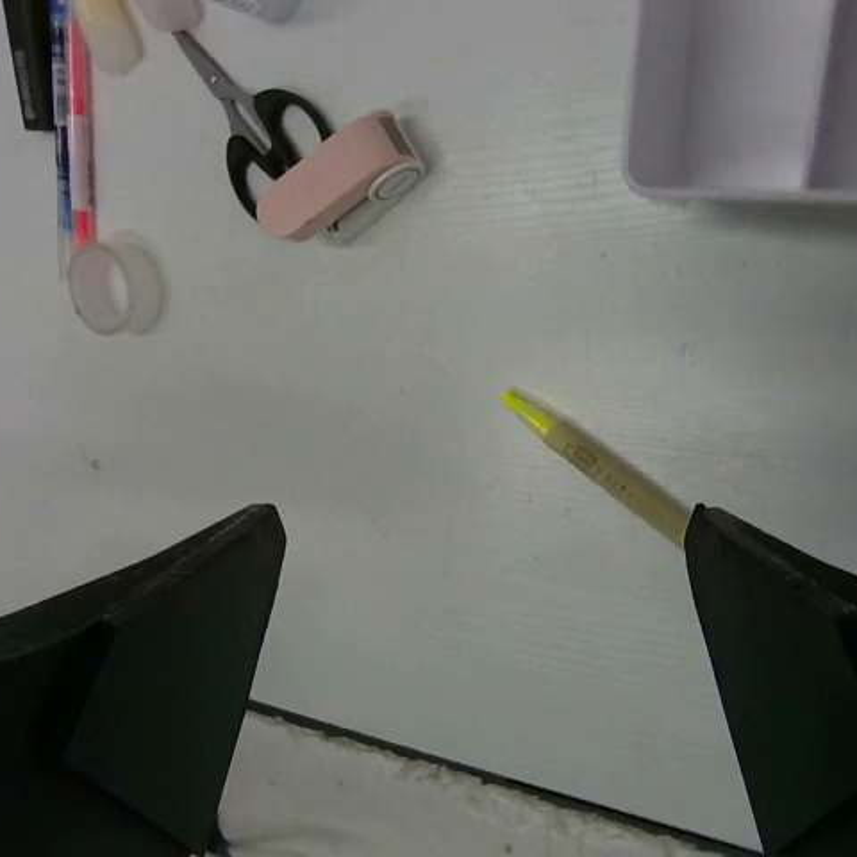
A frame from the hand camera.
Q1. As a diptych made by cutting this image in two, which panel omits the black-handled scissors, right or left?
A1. Right

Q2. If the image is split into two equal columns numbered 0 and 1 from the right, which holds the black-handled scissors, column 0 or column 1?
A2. Column 1

